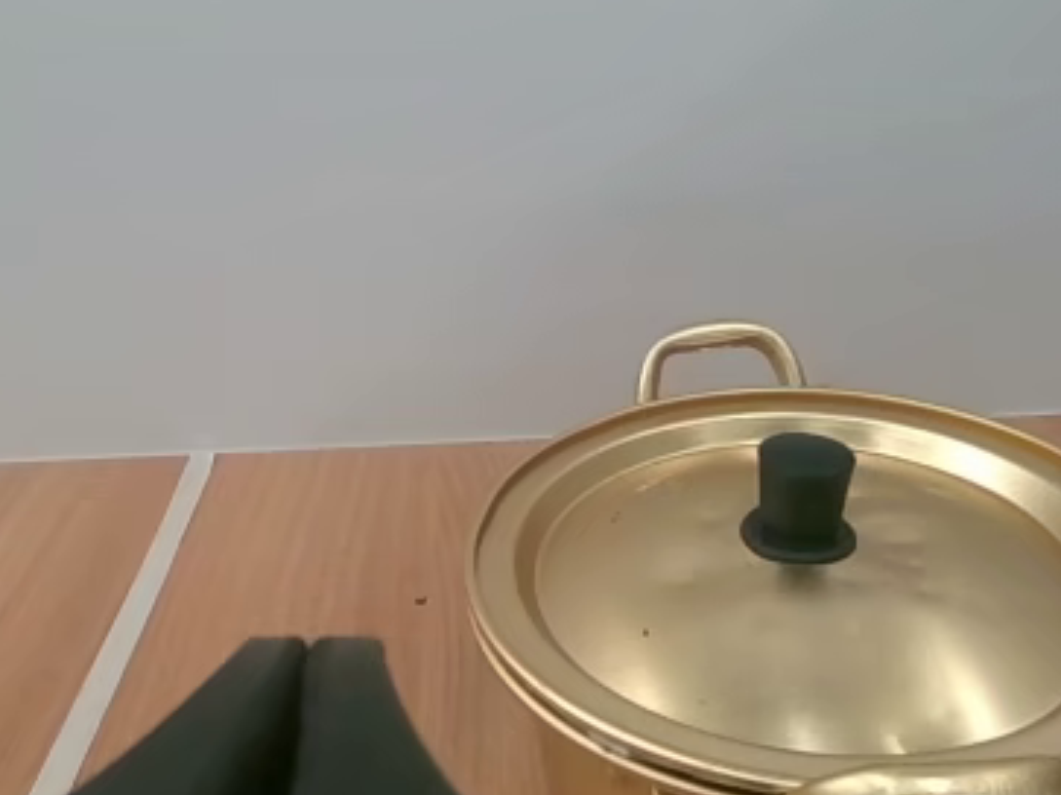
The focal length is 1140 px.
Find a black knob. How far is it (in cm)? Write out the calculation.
Pixel: (796, 498)
Edge pixels: (797, 434), (797, 565)
Size in pixels = 565 - 434 = 131 px
True size ≈ 3.1 cm
Distance from the camera = focal length * true size / size in pixels = 1140 * 3.1 / 131 = 27.0 cm
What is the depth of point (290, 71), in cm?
43.4
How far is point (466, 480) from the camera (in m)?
0.473
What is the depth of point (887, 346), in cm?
47.5
